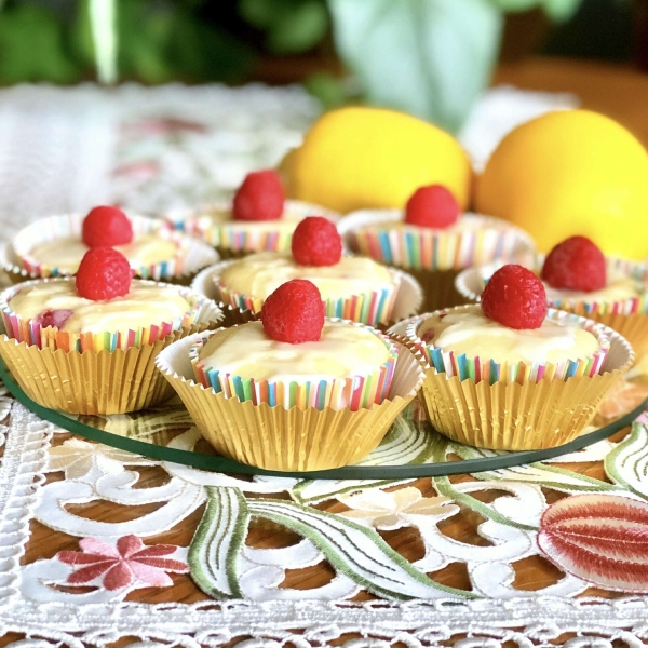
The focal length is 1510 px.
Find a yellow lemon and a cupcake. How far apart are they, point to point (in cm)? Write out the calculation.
Yellow lemon: at (373, 161), depth ≈ 61.7 cm
Cupcake: at (293, 383), depth ≈ 42.3 cm
Offset across the image ≈ 8.8 cm
Depth offset = 61.7 − 42.3 = 19.4 cm
Straight-line distance = √(offset across the image² + depth offset²) = √(8.8² + 19.4²) = 21.3 cm
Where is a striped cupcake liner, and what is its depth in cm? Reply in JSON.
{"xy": [301, 390], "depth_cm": 42.4}
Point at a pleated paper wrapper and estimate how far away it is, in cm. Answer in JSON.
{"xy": [288, 424], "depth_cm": 42.2}
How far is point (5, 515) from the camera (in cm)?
40.3
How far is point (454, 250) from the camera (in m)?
0.58
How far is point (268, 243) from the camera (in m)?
0.58
